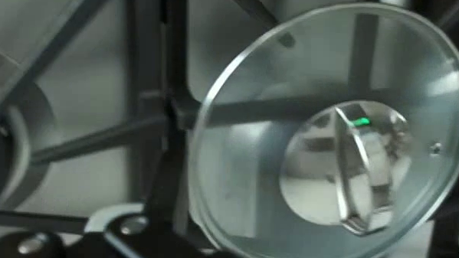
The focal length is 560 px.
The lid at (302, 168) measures 0.18m across.
